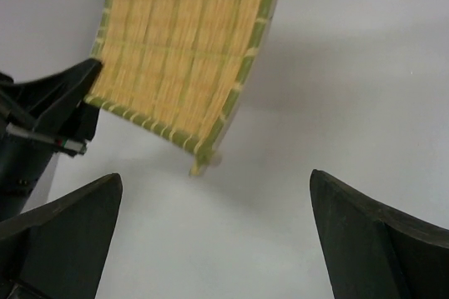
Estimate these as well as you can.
how far till the fingertips are even with the plate located at x=184, y=27
I need it in m.
Answer:
0.130m.
Align with the plate located at x=184, y=27: left or right?
Answer:
Left.
